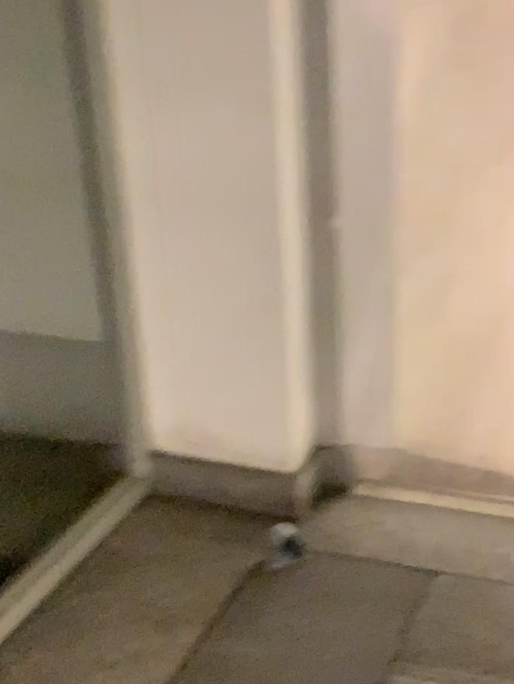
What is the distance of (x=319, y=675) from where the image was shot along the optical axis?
202cm

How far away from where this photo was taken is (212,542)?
8.08 ft

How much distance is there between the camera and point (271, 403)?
2518 millimetres

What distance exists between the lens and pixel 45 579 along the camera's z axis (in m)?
2.29

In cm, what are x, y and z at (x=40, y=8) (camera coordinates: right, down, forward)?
(-45, -70, 250)

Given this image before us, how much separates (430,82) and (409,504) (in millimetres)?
970

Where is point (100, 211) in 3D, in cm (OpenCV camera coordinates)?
(-35, -29, 260)

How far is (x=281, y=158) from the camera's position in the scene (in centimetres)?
231

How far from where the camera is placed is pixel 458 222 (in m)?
2.84

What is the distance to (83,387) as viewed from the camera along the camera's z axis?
9.26ft

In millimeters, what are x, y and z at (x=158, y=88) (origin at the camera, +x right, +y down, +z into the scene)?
(-188, -490, 2266)

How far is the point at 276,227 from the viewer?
2.36 m

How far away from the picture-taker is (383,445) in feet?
9.76
